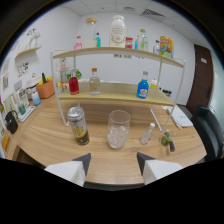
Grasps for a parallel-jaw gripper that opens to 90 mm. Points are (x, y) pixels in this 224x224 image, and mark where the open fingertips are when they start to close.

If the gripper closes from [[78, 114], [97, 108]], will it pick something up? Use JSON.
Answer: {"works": false, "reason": "finger_hits_object"}

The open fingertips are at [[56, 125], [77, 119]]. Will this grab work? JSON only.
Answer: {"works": false, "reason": "finger_hits_object"}

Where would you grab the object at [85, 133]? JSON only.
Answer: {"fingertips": [[65, 122], [87, 116]]}

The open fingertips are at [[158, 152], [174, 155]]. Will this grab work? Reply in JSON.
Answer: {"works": false, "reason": "off_balance"}

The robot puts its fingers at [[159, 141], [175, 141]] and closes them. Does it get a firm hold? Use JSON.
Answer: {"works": true}

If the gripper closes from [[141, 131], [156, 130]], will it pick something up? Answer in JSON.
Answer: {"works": true}

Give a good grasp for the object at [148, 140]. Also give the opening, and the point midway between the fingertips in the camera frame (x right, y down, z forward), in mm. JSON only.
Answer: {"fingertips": [[142, 130], [157, 133]], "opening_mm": 59, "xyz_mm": [136, 70, 291]}

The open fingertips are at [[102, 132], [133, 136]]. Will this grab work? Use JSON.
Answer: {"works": false, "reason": "slips"}

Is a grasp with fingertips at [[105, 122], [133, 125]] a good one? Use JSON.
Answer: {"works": true}

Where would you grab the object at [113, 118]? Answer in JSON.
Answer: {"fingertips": [[105, 122], [132, 125]]}

